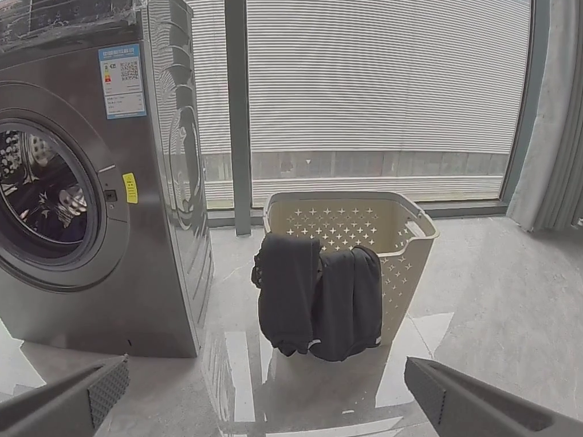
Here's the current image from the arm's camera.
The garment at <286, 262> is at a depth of 22 inches.
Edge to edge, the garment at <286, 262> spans 4 inches.
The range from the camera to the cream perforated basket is 31 inches.
